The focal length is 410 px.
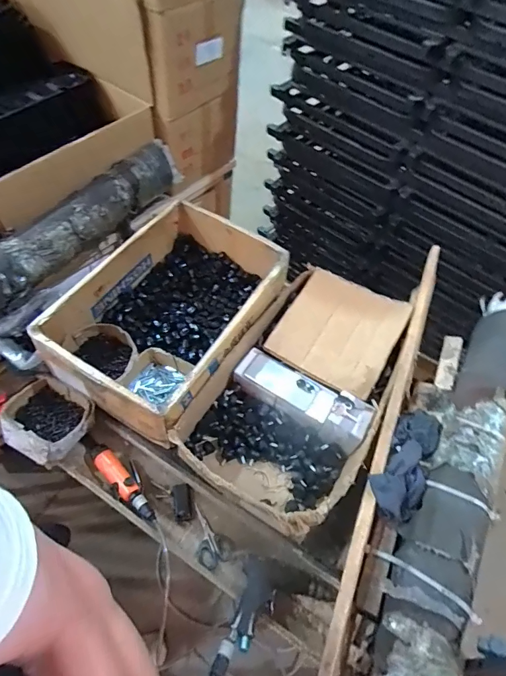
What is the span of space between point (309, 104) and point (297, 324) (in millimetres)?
967

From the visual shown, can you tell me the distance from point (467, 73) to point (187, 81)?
0.754m

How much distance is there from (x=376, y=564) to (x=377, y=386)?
14.47 inches

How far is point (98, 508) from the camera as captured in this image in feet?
4.640

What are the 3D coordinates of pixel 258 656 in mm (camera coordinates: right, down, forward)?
(18, 944, 1213)

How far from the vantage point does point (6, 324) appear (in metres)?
0.936

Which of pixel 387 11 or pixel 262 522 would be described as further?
pixel 387 11

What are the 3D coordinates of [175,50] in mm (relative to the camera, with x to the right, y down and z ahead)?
(-203, -754, 1074)

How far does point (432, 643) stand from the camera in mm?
562

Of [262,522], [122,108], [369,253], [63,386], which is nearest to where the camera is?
[262,522]

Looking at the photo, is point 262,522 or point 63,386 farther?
point 63,386

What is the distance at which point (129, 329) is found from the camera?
0.994m

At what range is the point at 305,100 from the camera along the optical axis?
1.465m

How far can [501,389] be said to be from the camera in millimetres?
800

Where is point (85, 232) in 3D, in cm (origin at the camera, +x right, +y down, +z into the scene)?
(-41.2, -25.9, 100.6)

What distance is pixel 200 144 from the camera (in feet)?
4.378

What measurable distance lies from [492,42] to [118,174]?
984 millimetres

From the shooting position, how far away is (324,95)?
1459mm

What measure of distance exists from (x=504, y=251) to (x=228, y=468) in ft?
3.424

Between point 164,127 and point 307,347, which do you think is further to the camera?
point 164,127

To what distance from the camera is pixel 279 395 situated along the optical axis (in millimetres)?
910

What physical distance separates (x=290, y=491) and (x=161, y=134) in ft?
3.406

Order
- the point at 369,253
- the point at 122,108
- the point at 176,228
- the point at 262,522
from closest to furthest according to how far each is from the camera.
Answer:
1. the point at 262,522
2. the point at 176,228
3. the point at 122,108
4. the point at 369,253
